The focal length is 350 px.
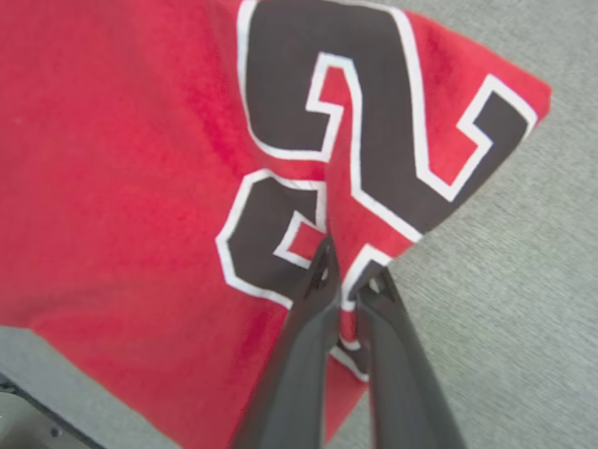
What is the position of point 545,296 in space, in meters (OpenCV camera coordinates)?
(0.101, 0.030, 0.135)

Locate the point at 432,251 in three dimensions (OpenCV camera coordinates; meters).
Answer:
(0.054, 0.011, 0.138)

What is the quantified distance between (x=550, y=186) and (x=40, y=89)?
0.20 metres

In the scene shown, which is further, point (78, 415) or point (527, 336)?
point (78, 415)

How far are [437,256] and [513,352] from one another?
0.167 feet

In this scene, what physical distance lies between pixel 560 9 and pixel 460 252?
0.12m

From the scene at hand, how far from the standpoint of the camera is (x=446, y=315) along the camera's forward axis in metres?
0.14

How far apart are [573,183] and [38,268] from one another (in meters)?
0.21

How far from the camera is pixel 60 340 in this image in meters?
0.13

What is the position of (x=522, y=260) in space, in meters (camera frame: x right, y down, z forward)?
(0.092, 0.015, 0.135)

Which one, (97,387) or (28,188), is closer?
(28,188)

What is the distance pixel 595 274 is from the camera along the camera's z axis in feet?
0.44

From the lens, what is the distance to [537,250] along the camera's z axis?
0.14 meters

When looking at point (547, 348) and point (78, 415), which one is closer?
point (547, 348)

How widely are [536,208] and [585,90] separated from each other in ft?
0.19

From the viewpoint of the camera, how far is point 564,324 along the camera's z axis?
0.13m

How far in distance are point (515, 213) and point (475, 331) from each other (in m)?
0.05

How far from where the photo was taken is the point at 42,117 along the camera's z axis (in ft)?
0.41

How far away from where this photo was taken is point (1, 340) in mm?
161

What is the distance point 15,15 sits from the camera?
124 millimetres

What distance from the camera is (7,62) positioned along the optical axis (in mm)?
124
